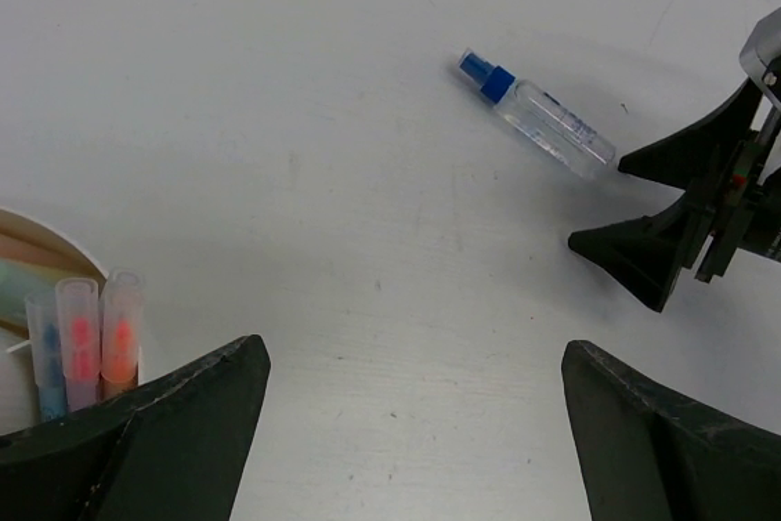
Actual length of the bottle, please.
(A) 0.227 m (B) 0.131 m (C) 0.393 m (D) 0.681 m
(B)
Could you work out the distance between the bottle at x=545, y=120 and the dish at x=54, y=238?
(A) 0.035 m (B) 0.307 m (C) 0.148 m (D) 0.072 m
(B)
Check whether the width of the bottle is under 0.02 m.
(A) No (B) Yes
(A)
